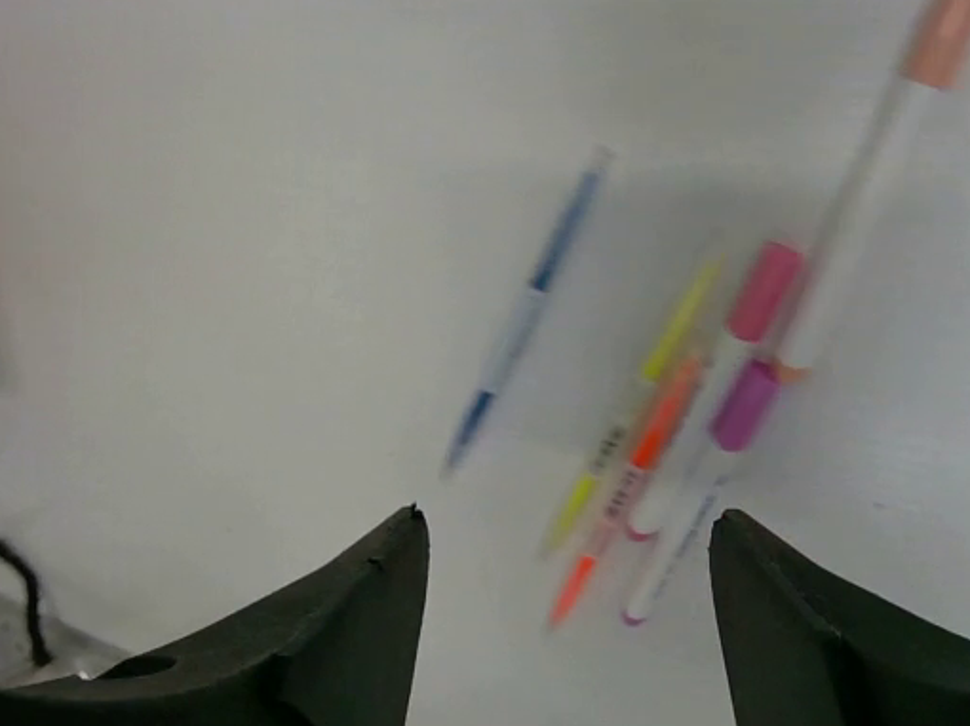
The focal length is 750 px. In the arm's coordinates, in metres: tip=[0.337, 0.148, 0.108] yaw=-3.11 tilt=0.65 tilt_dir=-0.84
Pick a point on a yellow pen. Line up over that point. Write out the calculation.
Yellow pen: at (679, 324)
Spot straight below the gripper: (727, 361)
Offset right in the image ≈ -0.017 m
Offset up in the image ≈ 0.011 m
Image right, in the arm's axes = (cos(yaw), sin(yaw)) = (cos(-3.11), sin(-3.11)) = (-1.000, -0.032)
Image up, in the arm's axes = (-sin(yaw), cos(yaw)) = (0.032, -1.000)
Move = offset right · image right + offset up · image up = -0.017 · (-1.000, -0.032) + 0.011 · (0.032, -1.000) = (0.017, -0.010) m
Goal = tip + move = (0.337, 0.148) + (0.017, -0.010) = (0.354, 0.138) m
Length of the move = √(0.017² + (-0.010)²) = 0.01972 m
Lined up to begin with (within 0.02 m)? 0.01972 < 0.02, so yes
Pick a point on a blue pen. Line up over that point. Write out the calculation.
Blue pen: at (523, 320)
Spot straight below the gripper: (727, 361)
Offset right in the image ≈ -0.077 m
Offset up in the image ≈ 0.005 m
Image right, in the arm's axes = (cos(yaw), sin(yaw)) = (cos(-3.11), sin(-3.11)) = (-1.000, -0.032)
Image up, in the arm's axes = (-sin(yaw), cos(yaw)) = (0.032, -1.000)
Move = offset right · image right + offset up · image up = -0.077 · (-1.000, -0.032) + 0.005 · (0.032, -1.000) = (0.077, -0.003) m
Goal = tip + move = (0.337, 0.148) + (0.077, -0.003) = (0.414, 0.145) m
Length of the move = √(0.077² + (-0.003)²) = 0.077 m
Lined up to begin with (within 0.02 m)? 0.077 ≥ 0.02, so no
